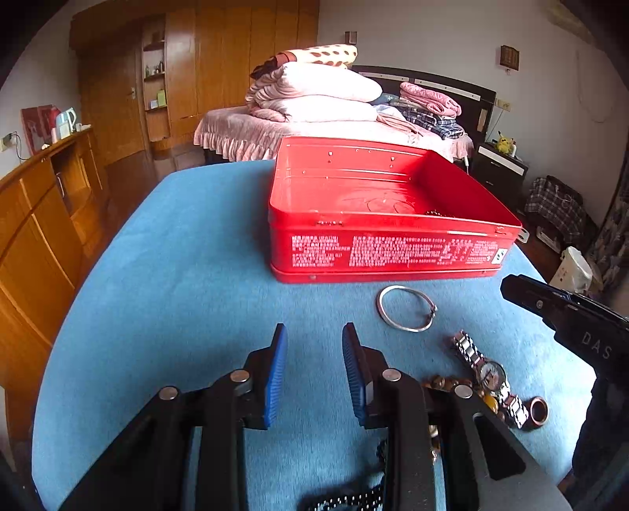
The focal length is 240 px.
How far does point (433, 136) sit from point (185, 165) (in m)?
2.28

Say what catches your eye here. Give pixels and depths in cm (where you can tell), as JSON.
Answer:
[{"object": "red tin box", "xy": [389, 252], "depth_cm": 18.4}, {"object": "wooden cabinet", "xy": [35, 220]}, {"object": "bed", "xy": [334, 126], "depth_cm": 102.5}, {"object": "metal watch", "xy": [490, 374], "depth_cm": 13.0}, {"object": "copper ring", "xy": [537, 410]}, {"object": "silver bangle", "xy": [407, 309]}]

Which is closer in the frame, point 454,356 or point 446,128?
point 454,356

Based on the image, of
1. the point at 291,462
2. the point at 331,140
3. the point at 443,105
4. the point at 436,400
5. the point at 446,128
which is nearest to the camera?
the point at 436,400

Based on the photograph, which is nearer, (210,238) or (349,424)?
(349,424)

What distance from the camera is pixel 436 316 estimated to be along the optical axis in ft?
0.59

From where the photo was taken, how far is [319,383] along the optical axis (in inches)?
5.54

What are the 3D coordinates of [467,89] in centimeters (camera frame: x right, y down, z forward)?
(153.0, -179.4, 153.9)

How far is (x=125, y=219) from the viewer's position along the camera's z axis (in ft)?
4.22

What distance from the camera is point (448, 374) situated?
0.14 meters

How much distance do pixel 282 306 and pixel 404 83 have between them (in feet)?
6.56

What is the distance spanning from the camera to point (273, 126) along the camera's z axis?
98.7 cm

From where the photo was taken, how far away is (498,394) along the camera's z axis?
11.8 cm

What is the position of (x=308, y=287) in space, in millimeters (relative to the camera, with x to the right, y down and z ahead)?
(-5, 16, 199)

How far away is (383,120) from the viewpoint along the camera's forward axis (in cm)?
125.2

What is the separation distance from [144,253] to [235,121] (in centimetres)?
140.3

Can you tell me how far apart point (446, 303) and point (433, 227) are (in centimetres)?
7.1

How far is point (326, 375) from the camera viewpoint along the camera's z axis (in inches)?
5.68
